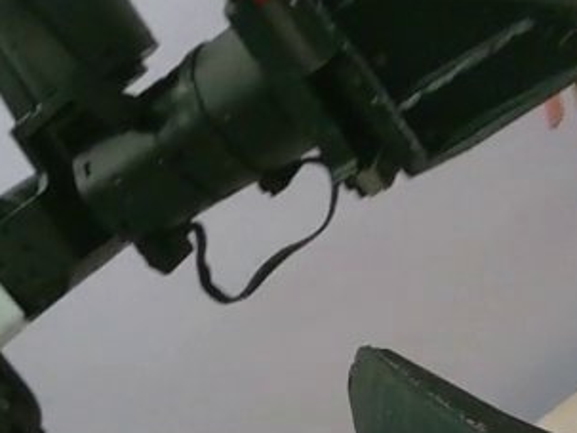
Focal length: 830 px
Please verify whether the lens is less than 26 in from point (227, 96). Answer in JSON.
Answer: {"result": true}
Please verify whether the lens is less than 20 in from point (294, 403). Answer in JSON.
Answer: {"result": false}
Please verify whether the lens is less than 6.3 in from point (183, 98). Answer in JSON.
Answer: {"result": false}
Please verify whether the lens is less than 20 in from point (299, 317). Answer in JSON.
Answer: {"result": false}
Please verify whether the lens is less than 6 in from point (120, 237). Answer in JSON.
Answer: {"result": false}
